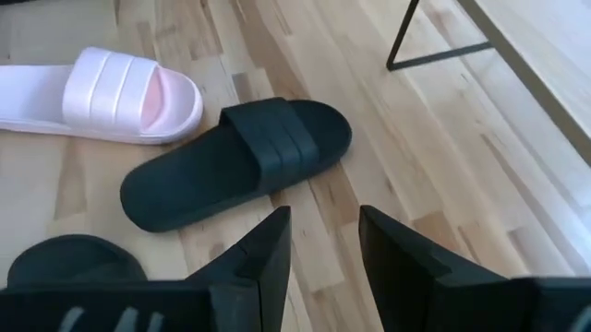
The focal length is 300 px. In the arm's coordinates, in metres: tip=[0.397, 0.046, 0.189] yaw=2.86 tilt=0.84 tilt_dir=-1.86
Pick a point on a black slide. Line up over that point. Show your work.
Black slide: pixel (278, 139)
Spot straight below the gripper: (311, 282)
Error right in the image ≈ -0.033 m
Error up in the image ≈ 0.121 m
Image right, in the arm's axes = (cos(yaw), sin(yaw)) = (cos(2.86), sin(2.86)) = (-0.961, 0.278)
Image up, in the arm's axes = (-sin(yaw), cos(yaw)) = (-0.278, -0.961)
Move = error right × image right + error up × image up = -0.033 × (-0.961, 0.278) + 0.121 × (-0.278, -0.961) = (-0.002, -0.125) m
New position = tip + move = (0.397, 0.046) + (-0.002, -0.125) = (0.395, -0.079) m
Length of the move = √((-0.002)² + (-0.125)²) = 0.125 m
Lined up to begin with (within 0.02 m)? 0.125 ≥ 0.02, so no
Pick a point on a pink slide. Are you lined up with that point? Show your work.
Pink slide: pixel (112, 98)
Spot straight below the gripper: (311, 282)
Error right in the image ≈ -0.205 m
Error up in the image ≈ 0.168 m
Image right, in the arm's axes = (cos(yaw), sin(yaw)) = (cos(2.86), sin(2.86)) = (-0.961, 0.278)
Image up, in the arm's axes = (-sin(yaw), cos(yaw)) = (-0.278, -0.961)
Move = error right × image right + error up × image up = -0.205 × (-0.961, 0.278) + 0.168 × (-0.278, -0.961) = (0.150, -0.218) m
New position = tip + move = (0.397, 0.046) + (0.150, -0.218) = (0.547, -0.172) m
Length of the move = √(0.150² + (-0.218)²) = 0.265 m
Lined up (within 0.02 m)? 0.265 ≥ 0.02, so no
